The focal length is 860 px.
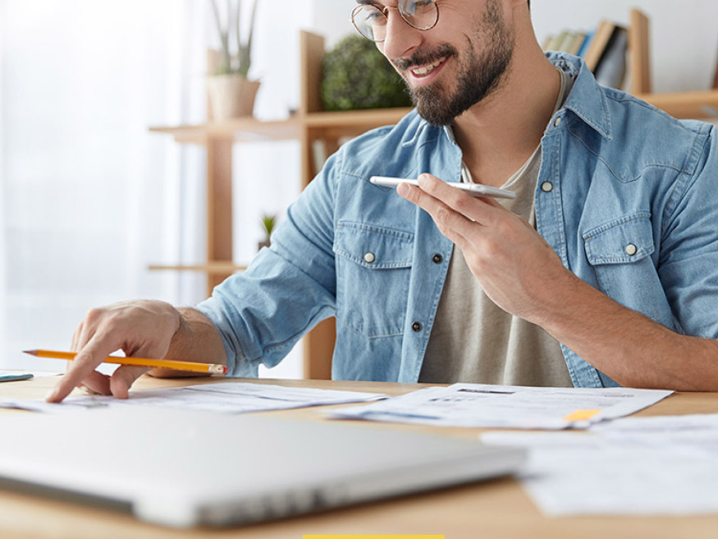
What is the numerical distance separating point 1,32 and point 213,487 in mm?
2460

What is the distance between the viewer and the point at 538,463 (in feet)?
1.57

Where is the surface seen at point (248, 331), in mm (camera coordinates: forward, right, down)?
(1283, -164, 92)

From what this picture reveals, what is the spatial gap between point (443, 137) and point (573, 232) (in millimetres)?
299

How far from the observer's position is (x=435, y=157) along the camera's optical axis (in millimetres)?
1419

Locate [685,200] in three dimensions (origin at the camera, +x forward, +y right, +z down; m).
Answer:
(1.15, 0.44, -0.09)

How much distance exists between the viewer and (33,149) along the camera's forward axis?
2585 millimetres

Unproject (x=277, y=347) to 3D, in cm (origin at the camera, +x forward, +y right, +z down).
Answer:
(132, -12, 12)

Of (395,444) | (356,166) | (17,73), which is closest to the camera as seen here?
(395,444)

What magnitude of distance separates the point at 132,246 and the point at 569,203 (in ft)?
6.61

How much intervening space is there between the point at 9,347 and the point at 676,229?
2011 mm

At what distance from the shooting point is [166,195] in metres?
3.10

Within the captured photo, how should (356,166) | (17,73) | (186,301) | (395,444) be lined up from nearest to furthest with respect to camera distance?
1. (395,444)
2. (356,166)
3. (17,73)
4. (186,301)

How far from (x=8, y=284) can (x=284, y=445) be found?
231 centimetres

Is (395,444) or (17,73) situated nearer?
(395,444)

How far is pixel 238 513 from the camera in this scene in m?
0.36

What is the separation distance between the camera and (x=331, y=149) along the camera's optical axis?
9.57 feet

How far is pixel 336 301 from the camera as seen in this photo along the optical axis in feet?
4.72

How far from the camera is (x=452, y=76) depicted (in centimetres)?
134

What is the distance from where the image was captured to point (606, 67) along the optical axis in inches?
96.5

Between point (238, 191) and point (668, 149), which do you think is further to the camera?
point (238, 191)

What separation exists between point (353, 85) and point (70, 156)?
2.98ft

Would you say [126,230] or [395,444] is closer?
[395,444]
